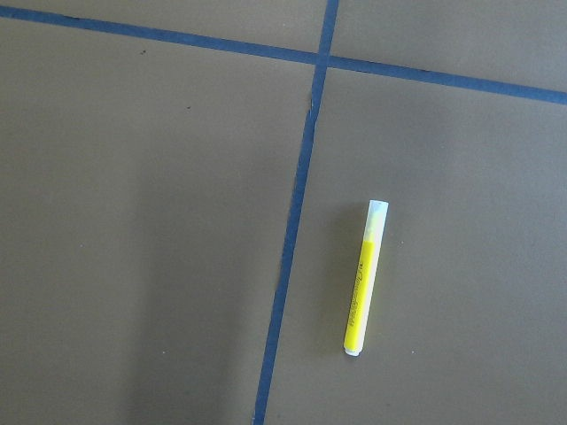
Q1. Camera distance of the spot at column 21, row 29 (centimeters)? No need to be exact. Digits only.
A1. 37

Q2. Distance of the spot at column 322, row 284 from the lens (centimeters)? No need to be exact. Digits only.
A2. 36

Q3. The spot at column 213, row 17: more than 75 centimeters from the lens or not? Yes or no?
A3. no

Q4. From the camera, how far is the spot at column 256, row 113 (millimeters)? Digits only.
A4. 362

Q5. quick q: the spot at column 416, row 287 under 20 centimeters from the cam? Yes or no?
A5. no

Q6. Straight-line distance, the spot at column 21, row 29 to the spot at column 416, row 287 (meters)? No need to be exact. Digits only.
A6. 0.42

